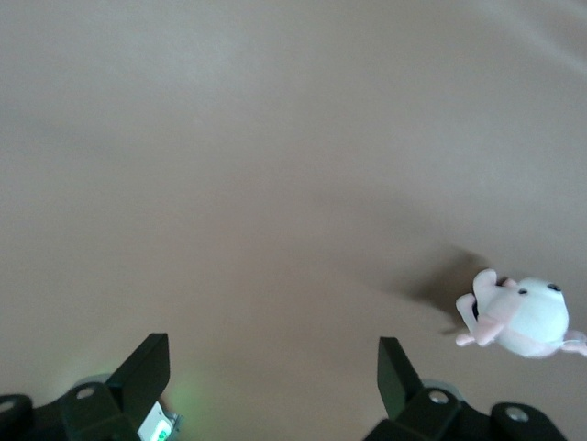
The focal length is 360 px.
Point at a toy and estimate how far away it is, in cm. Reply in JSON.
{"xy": [523, 316], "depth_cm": 49.6}
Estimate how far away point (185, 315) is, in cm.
63.6
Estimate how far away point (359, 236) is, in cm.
59.3
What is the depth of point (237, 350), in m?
0.653
